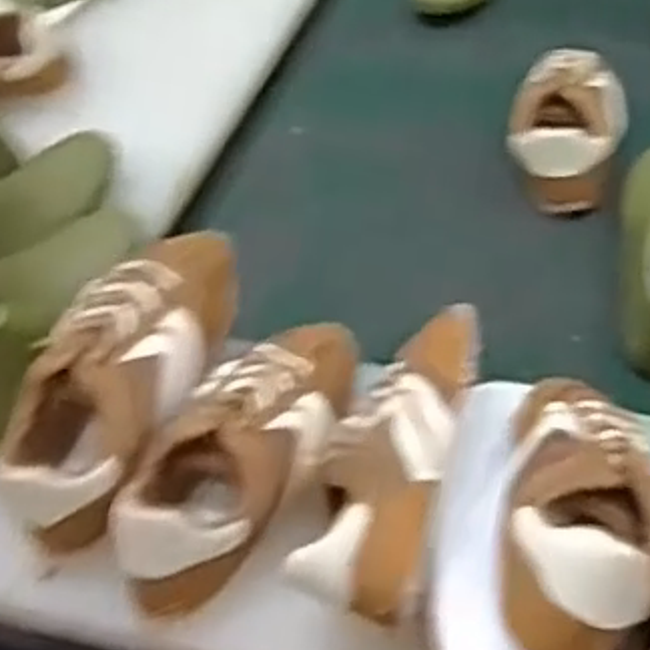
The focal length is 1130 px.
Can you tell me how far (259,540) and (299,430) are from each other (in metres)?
0.07

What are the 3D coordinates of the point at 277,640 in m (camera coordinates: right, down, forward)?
(-0.028, 0.198, 0.741)

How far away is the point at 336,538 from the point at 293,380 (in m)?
0.16

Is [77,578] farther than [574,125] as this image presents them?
No

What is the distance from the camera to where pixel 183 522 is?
0.70 meters

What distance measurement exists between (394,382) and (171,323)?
6.26 inches

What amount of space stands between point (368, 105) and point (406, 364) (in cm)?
47.4

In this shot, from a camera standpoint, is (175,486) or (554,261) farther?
(554,261)

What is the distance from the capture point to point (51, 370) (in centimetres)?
76.6

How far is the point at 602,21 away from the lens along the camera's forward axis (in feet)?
4.08

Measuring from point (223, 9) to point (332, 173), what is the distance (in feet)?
1.04

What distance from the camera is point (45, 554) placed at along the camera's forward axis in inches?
30.09

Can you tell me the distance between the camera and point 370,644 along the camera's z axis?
2.432ft

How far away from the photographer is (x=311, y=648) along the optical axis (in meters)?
0.74

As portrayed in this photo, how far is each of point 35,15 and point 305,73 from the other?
0.28 metres

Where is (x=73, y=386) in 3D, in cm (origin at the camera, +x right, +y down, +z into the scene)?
(-16.4, 3.9, 76.5)

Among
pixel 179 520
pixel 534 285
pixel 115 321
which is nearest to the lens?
pixel 179 520

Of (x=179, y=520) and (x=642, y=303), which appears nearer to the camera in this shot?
(x=179, y=520)

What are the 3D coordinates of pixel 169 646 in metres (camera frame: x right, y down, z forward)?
(-0.095, 0.198, 0.735)

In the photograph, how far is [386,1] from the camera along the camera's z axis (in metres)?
1.29

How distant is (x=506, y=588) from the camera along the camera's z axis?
0.63 m

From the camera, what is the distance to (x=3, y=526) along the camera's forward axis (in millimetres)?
776

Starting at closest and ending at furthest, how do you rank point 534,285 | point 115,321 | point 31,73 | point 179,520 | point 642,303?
point 179,520
point 115,321
point 642,303
point 534,285
point 31,73
